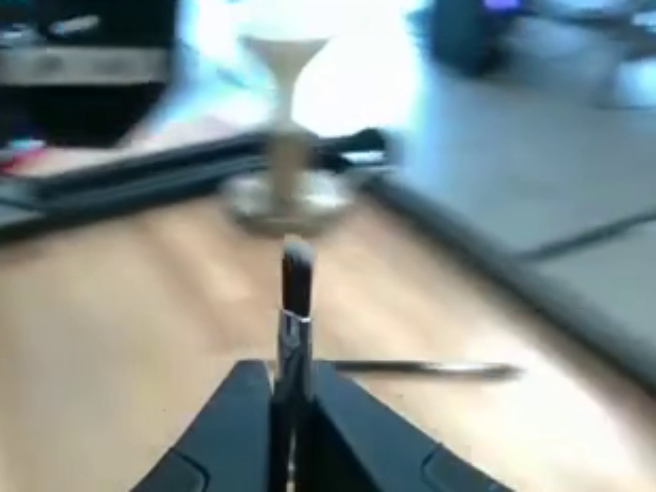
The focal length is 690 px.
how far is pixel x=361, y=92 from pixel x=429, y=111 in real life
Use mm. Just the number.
371
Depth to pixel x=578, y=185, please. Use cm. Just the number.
258.9
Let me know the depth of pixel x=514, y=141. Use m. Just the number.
2.901
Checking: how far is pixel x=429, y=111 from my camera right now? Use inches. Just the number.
123.9
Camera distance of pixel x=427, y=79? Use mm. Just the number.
3504
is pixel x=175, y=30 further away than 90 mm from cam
yes
